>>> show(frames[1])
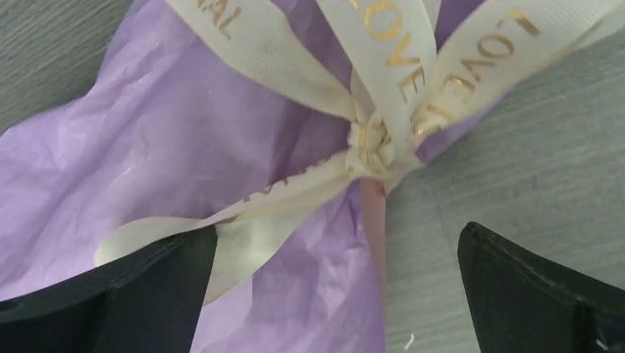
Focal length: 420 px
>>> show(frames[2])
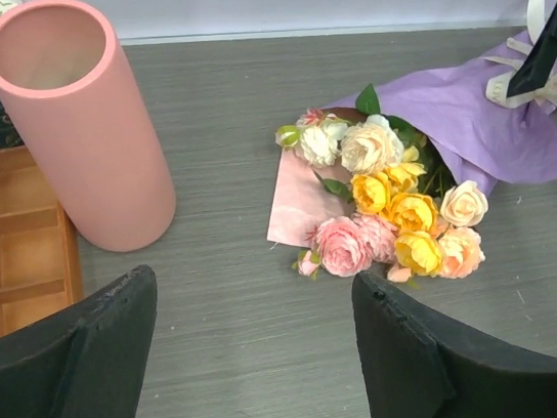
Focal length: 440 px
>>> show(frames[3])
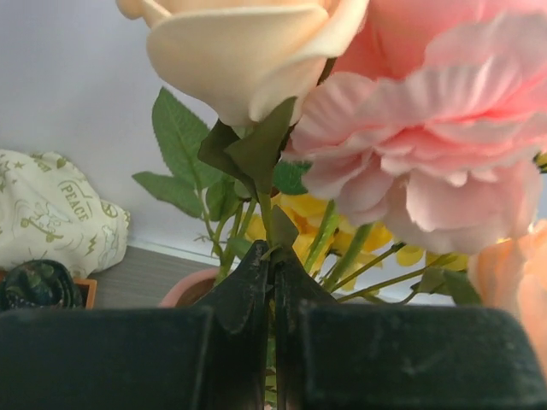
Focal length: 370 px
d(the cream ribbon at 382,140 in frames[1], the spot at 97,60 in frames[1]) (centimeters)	16.6
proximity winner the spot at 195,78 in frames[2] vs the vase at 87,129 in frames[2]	vase at 87,129 in frames[2]
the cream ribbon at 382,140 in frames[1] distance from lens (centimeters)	12.5
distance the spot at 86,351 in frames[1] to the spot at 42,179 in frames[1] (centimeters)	11.8
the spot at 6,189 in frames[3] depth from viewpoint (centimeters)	39.9
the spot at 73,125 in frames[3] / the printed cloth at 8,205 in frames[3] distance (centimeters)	11.4
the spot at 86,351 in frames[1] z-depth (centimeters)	7.9
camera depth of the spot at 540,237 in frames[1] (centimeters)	19.1
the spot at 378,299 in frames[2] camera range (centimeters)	11.5
